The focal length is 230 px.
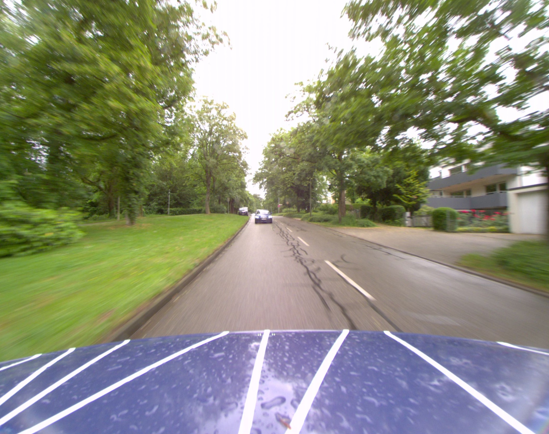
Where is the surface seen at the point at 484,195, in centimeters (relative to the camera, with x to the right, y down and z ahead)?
(2053, -214, 2360)

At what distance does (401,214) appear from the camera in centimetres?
2025

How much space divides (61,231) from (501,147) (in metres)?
15.0

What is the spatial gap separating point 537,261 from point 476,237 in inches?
349

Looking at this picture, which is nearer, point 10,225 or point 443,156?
point 10,225

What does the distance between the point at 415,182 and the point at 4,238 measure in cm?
2522

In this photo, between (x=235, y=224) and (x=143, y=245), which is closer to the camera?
(x=143, y=245)

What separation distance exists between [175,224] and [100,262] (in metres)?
11.3

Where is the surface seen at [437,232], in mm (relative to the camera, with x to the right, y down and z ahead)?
(10223, 956, 15111)

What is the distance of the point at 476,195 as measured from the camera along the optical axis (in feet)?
80.2

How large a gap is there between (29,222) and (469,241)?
17717 millimetres

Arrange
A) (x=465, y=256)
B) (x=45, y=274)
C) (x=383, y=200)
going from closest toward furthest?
1. (x=45, y=274)
2. (x=465, y=256)
3. (x=383, y=200)

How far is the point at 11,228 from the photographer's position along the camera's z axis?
6.46 m

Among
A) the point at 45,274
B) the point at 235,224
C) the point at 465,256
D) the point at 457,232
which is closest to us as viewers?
the point at 45,274

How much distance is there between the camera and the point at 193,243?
10015 millimetres

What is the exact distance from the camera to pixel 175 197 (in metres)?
38.7

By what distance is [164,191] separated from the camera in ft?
127

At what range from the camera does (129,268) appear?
6027mm

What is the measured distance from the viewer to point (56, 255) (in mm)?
7052

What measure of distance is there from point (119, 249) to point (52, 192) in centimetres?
453

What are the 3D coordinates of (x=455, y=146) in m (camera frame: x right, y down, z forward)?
(6.71, -2.64, 8.91)

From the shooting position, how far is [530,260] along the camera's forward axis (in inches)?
234
